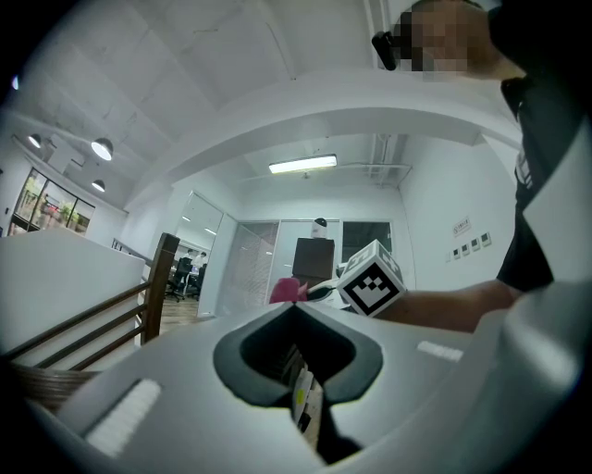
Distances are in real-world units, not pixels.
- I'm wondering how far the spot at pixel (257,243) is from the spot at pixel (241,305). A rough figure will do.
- approx. 126 centimetres
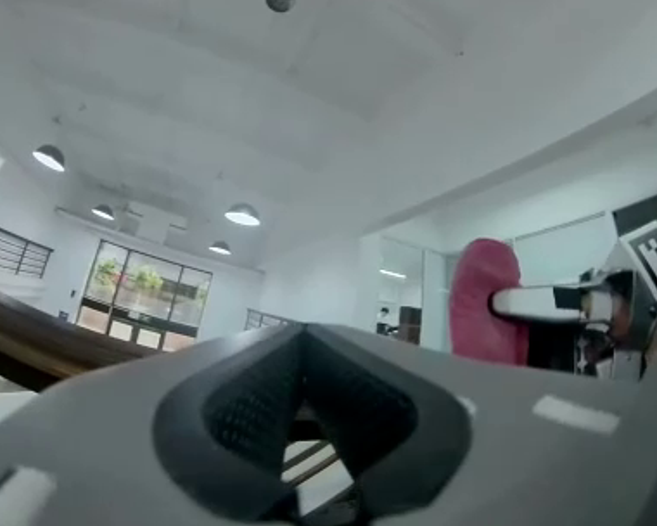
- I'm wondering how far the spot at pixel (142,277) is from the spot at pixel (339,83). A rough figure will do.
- approx. 622 centimetres
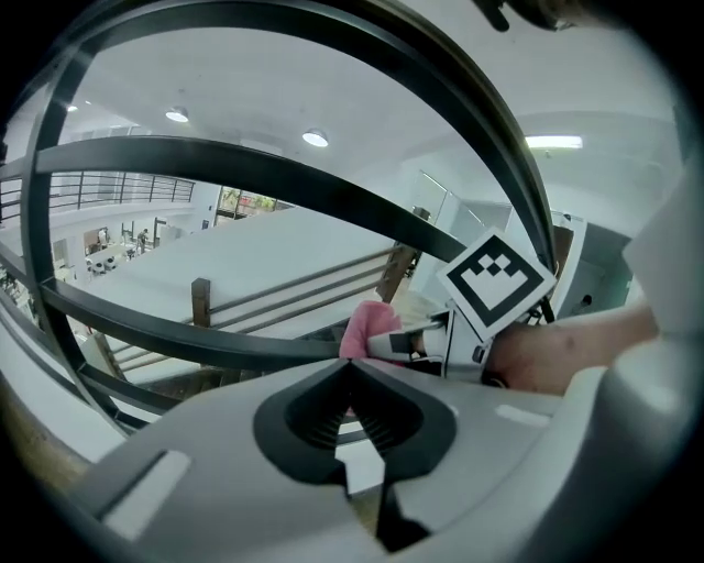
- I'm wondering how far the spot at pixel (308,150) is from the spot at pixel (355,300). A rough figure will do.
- approx. 505 centimetres
